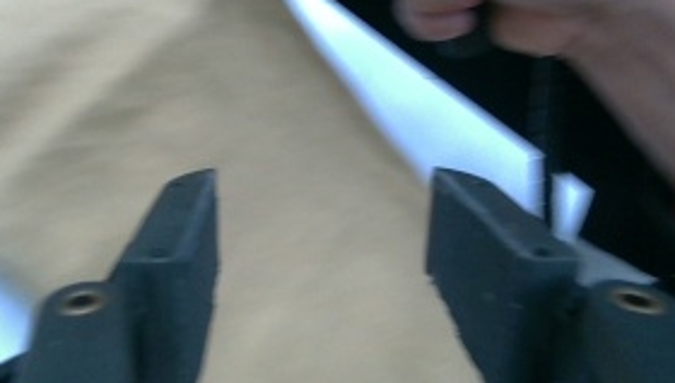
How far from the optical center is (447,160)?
328mm

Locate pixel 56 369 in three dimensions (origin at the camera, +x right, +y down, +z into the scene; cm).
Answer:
(-3.0, 1.9, 5.2)

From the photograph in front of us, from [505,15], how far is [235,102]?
0.434ft

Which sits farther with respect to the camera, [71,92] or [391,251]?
[391,251]

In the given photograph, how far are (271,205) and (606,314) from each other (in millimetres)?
198

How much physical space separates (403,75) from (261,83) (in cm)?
11.8

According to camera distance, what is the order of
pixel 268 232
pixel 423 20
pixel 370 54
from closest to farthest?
pixel 423 20, pixel 268 232, pixel 370 54

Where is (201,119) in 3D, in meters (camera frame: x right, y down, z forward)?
(-0.067, -0.036, 0.250)

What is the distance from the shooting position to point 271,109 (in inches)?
10.88

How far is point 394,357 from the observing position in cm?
24.4

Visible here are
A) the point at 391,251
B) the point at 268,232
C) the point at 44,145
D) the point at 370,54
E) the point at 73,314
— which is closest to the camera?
the point at 73,314

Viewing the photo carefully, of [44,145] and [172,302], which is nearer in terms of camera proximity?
[172,302]

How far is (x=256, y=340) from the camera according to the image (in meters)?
0.221

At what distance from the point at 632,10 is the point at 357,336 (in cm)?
17.0

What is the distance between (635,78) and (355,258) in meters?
0.142

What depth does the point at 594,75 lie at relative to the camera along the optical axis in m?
0.229

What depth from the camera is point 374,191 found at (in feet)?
0.945

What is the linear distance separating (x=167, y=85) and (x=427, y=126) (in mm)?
168

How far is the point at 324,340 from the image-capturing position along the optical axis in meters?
0.235

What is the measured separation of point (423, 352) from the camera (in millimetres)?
251

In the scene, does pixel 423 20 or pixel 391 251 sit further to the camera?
pixel 391 251

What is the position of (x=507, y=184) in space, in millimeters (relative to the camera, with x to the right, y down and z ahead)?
(104, -5, 337)

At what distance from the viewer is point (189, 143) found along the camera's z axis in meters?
0.242
